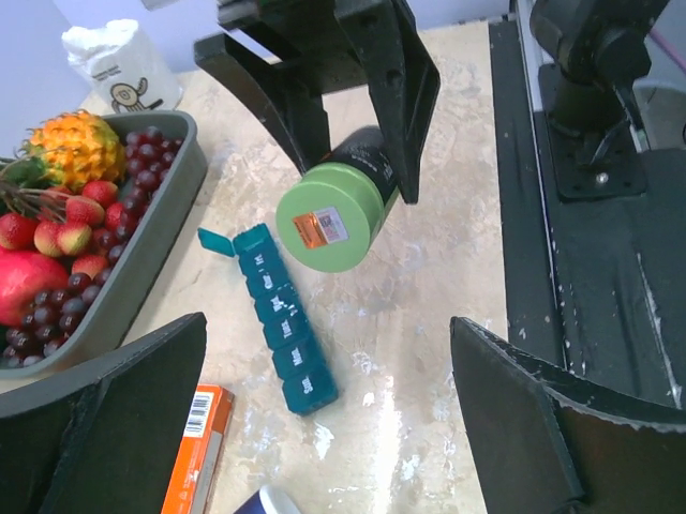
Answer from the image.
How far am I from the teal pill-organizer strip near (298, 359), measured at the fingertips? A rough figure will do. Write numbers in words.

twenty centimetres

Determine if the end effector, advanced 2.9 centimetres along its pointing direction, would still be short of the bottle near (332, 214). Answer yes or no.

yes

